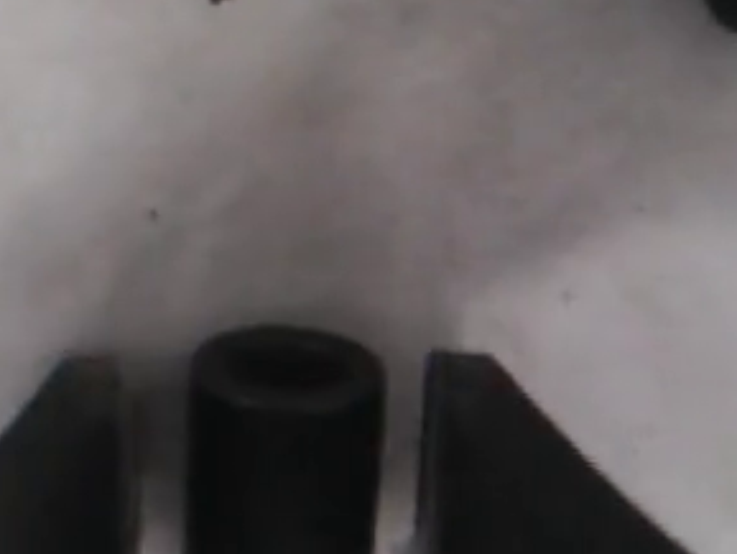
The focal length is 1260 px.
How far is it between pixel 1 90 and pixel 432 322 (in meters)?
0.05

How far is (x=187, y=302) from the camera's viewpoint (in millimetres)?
123

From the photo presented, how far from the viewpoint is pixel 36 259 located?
0.12m

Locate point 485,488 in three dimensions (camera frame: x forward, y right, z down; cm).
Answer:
(10.4, 0.9, 1.6)

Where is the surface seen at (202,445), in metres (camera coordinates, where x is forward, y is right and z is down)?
(0.116, -0.015, 0.015)

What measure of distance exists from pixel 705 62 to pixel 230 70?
0.157 ft

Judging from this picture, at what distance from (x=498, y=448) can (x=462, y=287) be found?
0.03 metres

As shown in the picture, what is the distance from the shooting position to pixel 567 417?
0.14 m

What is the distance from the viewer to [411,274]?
5.02 inches

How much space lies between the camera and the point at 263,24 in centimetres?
11.5

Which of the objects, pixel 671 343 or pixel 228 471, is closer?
pixel 228 471

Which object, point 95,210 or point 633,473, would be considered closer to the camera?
point 95,210

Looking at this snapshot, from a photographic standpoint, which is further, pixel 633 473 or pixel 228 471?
pixel 633 473

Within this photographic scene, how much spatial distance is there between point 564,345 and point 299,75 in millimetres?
41

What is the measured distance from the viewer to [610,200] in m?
0.13

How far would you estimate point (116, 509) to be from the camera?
11.9 cm

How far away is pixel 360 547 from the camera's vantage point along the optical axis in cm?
12.0

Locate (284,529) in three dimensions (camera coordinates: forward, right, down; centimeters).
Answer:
(11.5, -0.8, 2.2)

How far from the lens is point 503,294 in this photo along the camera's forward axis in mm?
131
